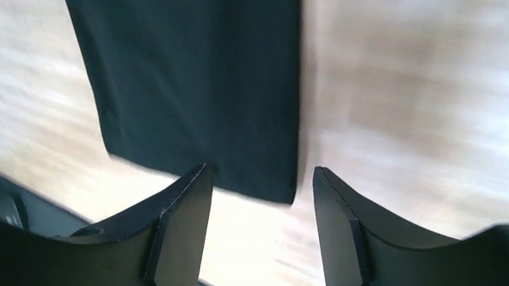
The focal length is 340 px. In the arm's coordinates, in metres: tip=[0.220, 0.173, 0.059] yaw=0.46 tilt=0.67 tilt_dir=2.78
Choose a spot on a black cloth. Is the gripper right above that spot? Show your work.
Black cloth: pixel (184, 10)
Where the gripper would land: (303, 132)
Error right in the image ≈ -0.072 m
Error up in the image ≈ 0.062 m
Image right, in the arm's axes = (cos(yaw), sin(yaw)) = (cos(0.46), sin(0.46)) = (0.896, 0.444)
Image up, in the arm's axes = (-sin(yaw), cos(yaw)) = (-0.444, 0.896)
Move = error right × image right + error up × image up = -0.072 × (0.896, 0.444) + 0.062 × (-0.444, 0.896) = (-0.092, 0.024) m
New position = tip + move = (0.220, 0.173) + (-0.092, 0.024) = (0.128, 0.197) m
Distance to move = √((-0.092)² + 0.024²) = 0.095 m
Lined up (within 0.02 m)? 0.095 ≥ 0.02, so no
